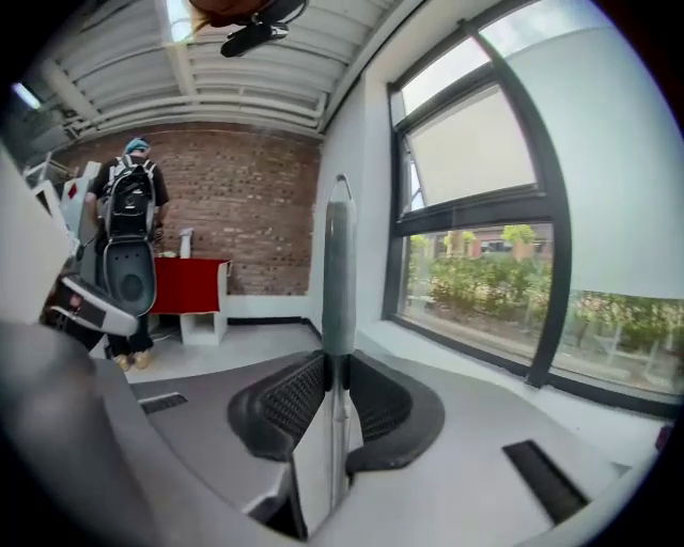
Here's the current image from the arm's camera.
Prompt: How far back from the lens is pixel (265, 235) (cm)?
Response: 178.5

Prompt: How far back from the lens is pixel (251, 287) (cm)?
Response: 174.7

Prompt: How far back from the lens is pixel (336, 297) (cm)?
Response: 9.9

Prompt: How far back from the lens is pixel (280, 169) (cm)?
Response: 178.4

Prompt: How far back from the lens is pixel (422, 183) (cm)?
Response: 101.5

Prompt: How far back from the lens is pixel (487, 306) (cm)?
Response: 61.8

